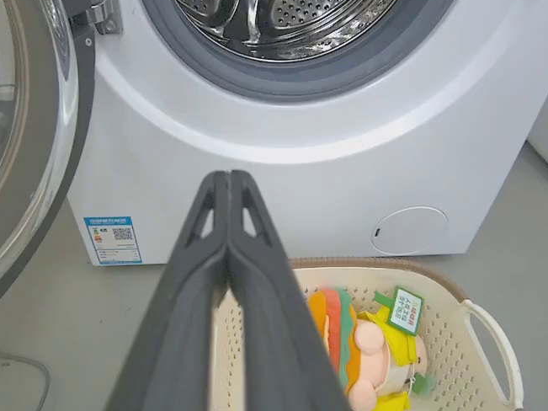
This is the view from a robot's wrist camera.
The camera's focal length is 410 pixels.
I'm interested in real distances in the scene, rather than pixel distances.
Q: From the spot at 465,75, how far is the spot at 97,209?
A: 50.2 cm
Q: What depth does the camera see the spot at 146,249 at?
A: 63.2 cm
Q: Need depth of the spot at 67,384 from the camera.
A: 55.5 cm
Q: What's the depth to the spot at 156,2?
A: 39.3 cm
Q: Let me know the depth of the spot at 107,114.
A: 46.0 cm
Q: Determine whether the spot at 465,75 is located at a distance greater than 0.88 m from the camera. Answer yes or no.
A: no
